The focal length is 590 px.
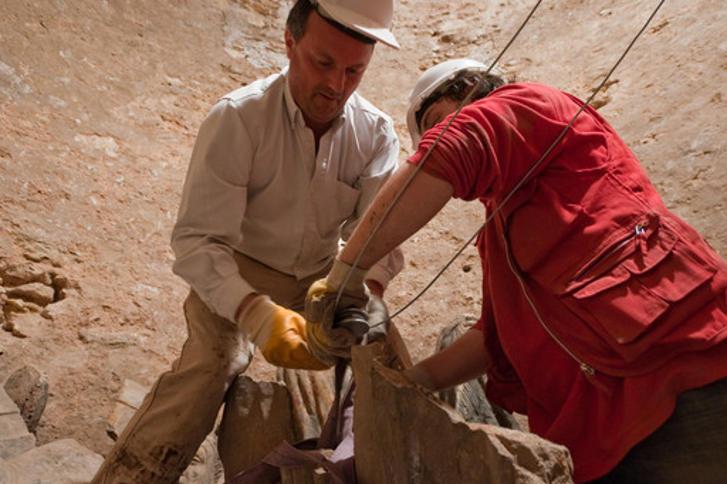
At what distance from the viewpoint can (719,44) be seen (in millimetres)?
3296

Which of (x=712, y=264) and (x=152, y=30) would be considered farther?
(x=152, y=30)

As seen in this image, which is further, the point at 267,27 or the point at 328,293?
the point at 267,27

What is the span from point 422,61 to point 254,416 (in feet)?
12.9

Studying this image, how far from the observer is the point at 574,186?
1176mm

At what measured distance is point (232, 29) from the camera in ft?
15.9

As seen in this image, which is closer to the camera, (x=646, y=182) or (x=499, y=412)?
(x=646, y=182)

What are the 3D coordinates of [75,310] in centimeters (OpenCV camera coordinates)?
(-142, 34, 297)

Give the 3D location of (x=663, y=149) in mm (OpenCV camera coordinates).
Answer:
(1649, -506, 3156)

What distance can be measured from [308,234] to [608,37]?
10.7 ft

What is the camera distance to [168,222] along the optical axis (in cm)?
350

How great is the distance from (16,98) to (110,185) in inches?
27.2

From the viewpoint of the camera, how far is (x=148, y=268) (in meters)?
3.26

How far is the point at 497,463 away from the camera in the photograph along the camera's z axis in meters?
1.00

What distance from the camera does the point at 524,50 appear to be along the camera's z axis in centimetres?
465

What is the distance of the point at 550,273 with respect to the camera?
1163mm

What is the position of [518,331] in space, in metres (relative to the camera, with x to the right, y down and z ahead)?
(0.34, 0.19, 1.25)

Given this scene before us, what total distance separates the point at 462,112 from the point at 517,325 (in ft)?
1.54

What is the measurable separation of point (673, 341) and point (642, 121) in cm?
282

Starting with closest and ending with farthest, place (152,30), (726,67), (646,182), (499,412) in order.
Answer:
(646,182)
(499,412)
(726,67)
(152,30)

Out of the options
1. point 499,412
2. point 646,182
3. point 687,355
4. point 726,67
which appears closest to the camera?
point 687,355

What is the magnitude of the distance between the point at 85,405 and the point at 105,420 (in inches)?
5.1

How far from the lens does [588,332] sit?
110 cm
